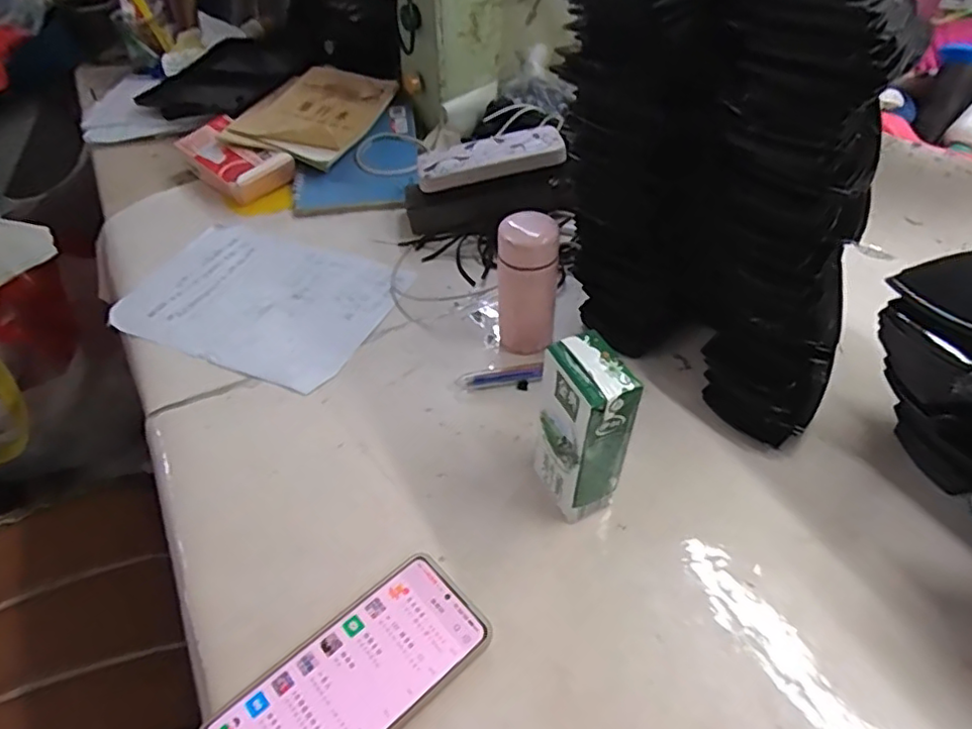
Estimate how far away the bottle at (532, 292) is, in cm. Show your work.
Edge pixels: (527, 211), (527, 354)
True span ≈ 12.7 cm
Span in the image = 354 − 211 = 143 px
Focal length ≈ 620 px
Distance = focal length × true span ÷ span in the image = 620 × 12.7 ÷ 143 = 55.1 cm
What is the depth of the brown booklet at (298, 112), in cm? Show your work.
Edge pixels: (220, 138), (398, 85)
True span ≈ 24.8 cm
Span in the image = √((398 − 220)² + (138 − 85)²) = 186 px
Distance = focal length × true span ÷ span in the image = 620 × 24.8 ÷ 186 = 82.7 cm
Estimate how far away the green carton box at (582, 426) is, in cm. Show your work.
Edge pixels: (592, 330), (574, 521)
True span ≈ 13.0 cm
Span in the image = √((592 − 574)² + (521 − 330)²) = 192 px
Distance = focal length × true span ÷ span in the image = 620 × 13.0 ÷ 192 = 42.0 cm
